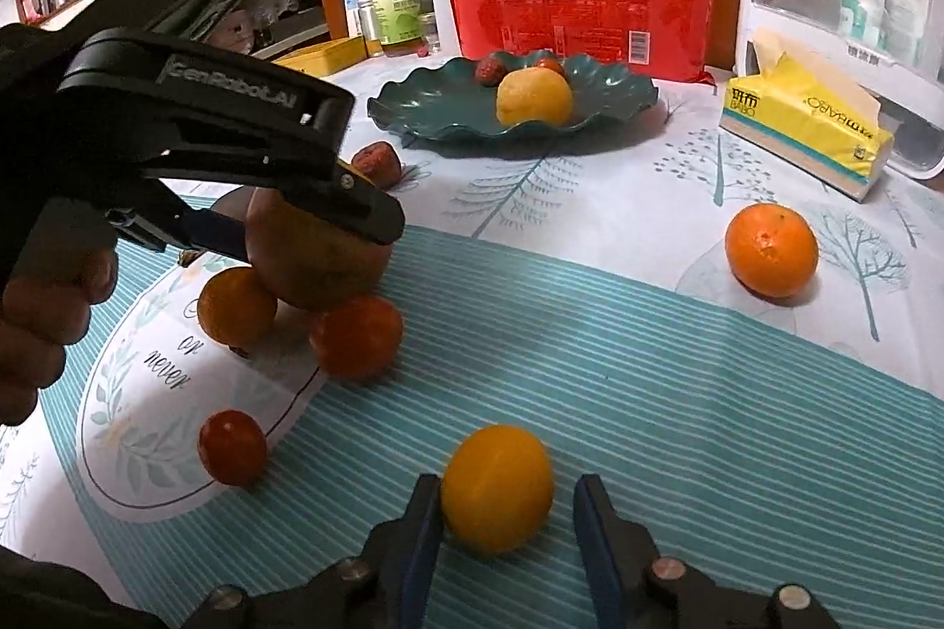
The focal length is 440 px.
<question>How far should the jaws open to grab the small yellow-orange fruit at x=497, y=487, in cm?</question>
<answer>Looks like 3.0 cm.</answer>
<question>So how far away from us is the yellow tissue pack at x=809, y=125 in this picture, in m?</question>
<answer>0.221 m.</answer>
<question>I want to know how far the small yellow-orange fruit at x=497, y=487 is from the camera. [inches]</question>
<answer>About 4.1 in.</answer>
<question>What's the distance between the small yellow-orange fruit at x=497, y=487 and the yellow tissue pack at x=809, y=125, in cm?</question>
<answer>About 32.5 cm apart.</answer>
